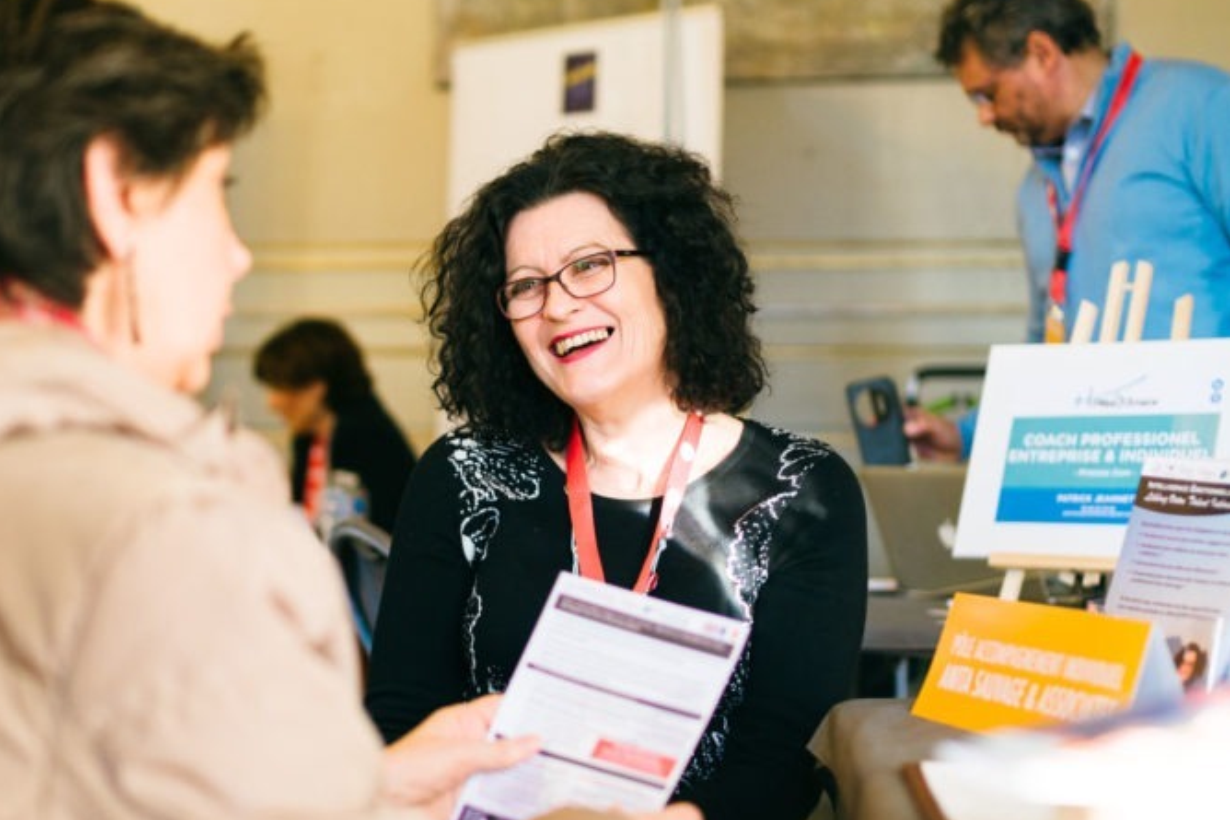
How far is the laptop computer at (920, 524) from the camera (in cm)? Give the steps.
Endpoints: (904, 466), (948, 598)
Actual span: about 22.3 cm
Span in pixels = sqrt((948 - 904)^2 + (598 - 466)^2) = 139 px
Focal length: about 1960 px
Distance = focal length * actual span / span in pixels = 1960 * 22.3 / 139 = 314.4 cm
